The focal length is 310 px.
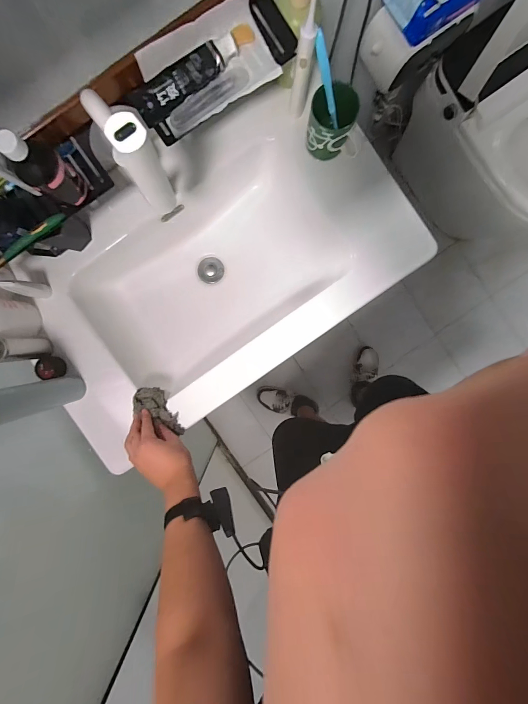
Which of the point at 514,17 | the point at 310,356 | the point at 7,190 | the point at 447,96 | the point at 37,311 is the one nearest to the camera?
the point at 7,190

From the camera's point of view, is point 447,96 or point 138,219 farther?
point 447,96

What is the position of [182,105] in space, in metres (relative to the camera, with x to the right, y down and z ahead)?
(-0.125, -0.379, 0.478)

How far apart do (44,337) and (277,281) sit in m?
0.518

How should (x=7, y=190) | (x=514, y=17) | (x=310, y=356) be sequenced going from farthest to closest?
1. (x=310, y=356)
2. (x=514, y=17)
3. (x=7, y=190)

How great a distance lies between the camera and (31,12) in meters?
0.412

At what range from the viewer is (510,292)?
145.2 centimetres

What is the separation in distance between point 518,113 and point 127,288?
4.404 feet

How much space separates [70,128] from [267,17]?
35.1cm

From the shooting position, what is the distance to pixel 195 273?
0.759 meters

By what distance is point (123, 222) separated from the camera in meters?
0.639

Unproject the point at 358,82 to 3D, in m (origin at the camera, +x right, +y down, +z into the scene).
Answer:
(0.284, -0.815, 0.941)

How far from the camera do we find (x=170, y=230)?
69.4cm

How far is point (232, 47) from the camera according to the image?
457mm

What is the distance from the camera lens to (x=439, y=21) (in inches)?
24.61

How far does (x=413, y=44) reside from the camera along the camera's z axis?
25.55 inches

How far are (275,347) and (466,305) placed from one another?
3.850ft

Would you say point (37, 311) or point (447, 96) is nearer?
point (37, 311)

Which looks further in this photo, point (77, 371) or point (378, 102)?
point (378, 102)

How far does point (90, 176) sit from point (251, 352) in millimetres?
407

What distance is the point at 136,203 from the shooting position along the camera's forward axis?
0.640 m

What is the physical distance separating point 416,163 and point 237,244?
35.67 inches

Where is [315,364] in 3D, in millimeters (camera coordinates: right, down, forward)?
(231, 57, 1388)
